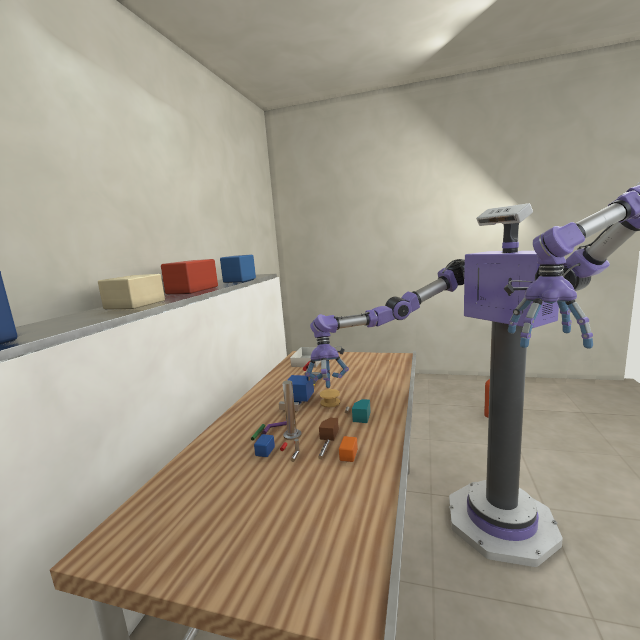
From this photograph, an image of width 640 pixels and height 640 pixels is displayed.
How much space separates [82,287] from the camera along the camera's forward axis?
1.77 metres

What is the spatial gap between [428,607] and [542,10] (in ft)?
11.54

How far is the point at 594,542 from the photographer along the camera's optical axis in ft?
5.69

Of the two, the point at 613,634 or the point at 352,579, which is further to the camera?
the point at 613,634

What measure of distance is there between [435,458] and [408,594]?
3.385 ft

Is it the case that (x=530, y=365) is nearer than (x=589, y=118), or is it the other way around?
(x=589, y=118)

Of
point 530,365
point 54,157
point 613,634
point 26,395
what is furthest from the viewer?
point 530,365

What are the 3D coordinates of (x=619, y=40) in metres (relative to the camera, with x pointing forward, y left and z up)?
(2.841, -2.383, 2.224)

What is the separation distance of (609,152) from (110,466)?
421.1 cm

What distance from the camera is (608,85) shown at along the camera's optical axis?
2.97 meters

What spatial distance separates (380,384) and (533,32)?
287.4 cm

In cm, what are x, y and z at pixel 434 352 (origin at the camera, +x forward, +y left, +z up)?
(387.3, -124.2, -35.3)

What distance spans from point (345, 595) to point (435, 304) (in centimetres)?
330.7

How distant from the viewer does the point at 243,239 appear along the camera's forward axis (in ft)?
10.94

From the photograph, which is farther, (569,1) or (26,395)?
(569,1)

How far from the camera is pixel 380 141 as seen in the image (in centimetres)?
354.0

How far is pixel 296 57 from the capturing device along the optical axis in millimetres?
2732

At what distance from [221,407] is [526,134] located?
11.297 feet

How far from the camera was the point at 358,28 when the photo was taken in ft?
7.92

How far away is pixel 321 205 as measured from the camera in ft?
12.61

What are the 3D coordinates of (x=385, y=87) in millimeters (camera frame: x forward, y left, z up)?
(3410, -626, 2221)

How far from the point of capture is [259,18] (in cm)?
222.7

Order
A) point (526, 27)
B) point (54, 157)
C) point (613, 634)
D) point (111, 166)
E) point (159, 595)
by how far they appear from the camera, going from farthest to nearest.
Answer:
1. point (526, 27)
2. point (111, 166)
3. point (54, 157)
4. point (613, 634)
5. point (159, 595)
